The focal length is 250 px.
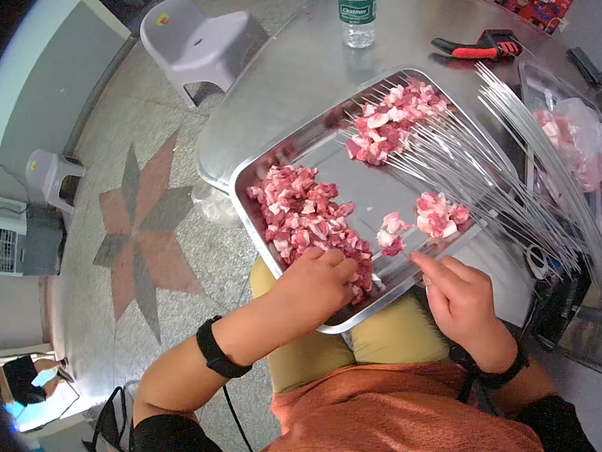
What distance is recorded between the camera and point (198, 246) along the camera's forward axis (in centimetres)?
100.5

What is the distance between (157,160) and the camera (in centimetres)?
116.4

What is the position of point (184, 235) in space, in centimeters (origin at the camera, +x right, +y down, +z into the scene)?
(-52.0, 3.8, 102.7)

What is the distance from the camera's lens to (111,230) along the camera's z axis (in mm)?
1274

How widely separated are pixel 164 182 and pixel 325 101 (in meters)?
1.03

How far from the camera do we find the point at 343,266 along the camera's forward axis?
268 millimetres

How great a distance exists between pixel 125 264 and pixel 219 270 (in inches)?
28.51

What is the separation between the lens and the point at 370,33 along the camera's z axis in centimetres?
37.3

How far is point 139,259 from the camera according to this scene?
1.13 meters

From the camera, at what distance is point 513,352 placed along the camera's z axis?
17.6cm

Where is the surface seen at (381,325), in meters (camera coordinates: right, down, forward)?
(0.123, 0.159, 0.358)

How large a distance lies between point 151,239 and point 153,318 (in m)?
0.40

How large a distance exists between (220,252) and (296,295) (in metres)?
0.81

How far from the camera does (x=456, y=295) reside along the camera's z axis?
7.23 inches

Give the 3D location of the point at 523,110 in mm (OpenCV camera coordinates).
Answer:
(338, -188, 241)

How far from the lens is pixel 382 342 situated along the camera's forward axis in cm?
36.0
